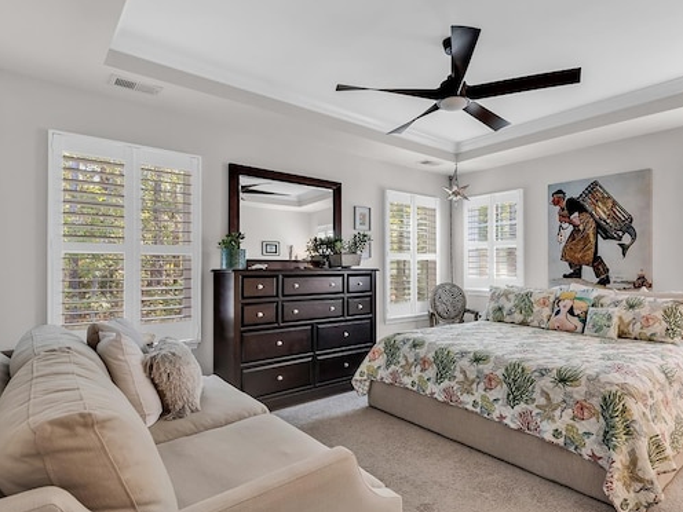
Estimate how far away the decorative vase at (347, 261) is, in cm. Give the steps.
Endpoints: (329, 260), (361, 260)
Actual span: about 33.1 cm
Span in the image = 361 - 329 = 32 px
Focal length: about 440 px
Depth = focal length * actual span / span in the image = 440 * 33.1 / 32 = 455.1 cm
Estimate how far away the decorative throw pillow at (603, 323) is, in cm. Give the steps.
Endpoints: (585, 323), (619, 323)
Actual span: about 28.4 cm
Span in the image = 619 - 585 = 34 px
Depth = focal length * actual span / span in the image = 440 * 28.4 / 34 = 367.5 cm
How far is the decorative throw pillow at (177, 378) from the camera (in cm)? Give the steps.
Endpoints: (161, 338), (190, 414)
Actual span: about 39.1 cm
Span in the image = sqrt((190 - 161)^2 + (414 - 338)^2) = 81 px
Depth = focal length * actual span / span in the image = 440 * 39.1 / 81 = 212.4 cm
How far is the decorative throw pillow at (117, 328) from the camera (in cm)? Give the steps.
Endpoints: (86, 332), (153, 336)
Actual span: about 36.8 cm
Span in the image = sqrt((153 - 86)^2 + (336 - 332)^2) = 67 px
Depth = focal length * actual span / span in the image = 440 * 36.8 / 67 = 241.7 cm
